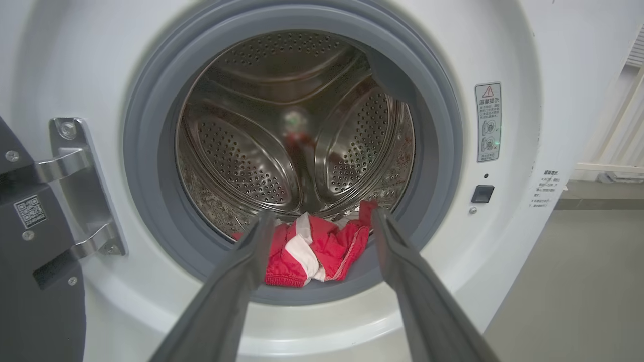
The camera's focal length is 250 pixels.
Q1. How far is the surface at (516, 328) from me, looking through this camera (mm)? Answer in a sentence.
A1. The range from the camera to the surface at (516, 328) is 657 mm.

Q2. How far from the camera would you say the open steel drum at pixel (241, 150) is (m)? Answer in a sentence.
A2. Measured from the camera, the open steel drum at pixel (241, 150) is 0.601 m away.

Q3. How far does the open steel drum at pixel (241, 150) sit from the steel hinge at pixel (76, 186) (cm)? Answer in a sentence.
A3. The actual distance between the steel hinge at pixel (76, 186) and the open steel drum at pixel (241, 150) is close to 40.6 cm.

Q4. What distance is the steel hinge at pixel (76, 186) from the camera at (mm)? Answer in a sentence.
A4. The steel hinge at pixel (76, 186) sits 208 mm from the camera.

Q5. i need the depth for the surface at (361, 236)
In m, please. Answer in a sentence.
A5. The distance from the camera to the surface at (361, 236) is 0.372 m.

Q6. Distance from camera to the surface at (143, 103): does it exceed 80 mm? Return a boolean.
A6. True

